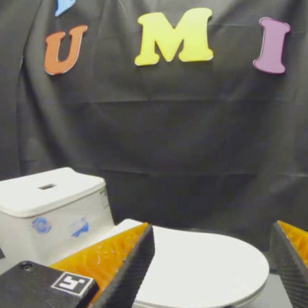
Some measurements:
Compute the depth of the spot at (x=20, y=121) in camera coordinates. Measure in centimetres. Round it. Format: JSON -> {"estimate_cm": 134}
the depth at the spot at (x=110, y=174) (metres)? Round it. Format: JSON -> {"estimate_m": 1.29}
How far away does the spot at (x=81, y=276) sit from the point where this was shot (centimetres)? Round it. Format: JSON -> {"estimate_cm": 9}
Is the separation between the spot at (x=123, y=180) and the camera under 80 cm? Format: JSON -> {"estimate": false}
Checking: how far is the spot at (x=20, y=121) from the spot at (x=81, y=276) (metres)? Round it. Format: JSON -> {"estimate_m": 1.56}
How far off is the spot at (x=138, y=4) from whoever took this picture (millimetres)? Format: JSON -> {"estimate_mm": 1035}
